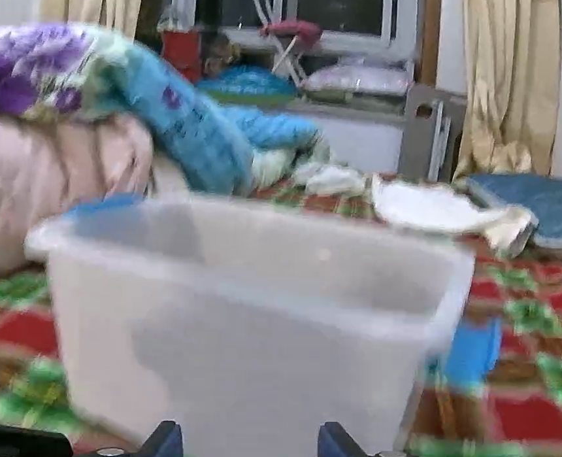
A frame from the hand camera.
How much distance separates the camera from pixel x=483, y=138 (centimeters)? Estimated at 178.6 cm.
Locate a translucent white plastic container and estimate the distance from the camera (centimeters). x=250, y=322, 22.8 cm
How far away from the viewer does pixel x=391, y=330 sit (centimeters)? Maybe 19.6 cm.
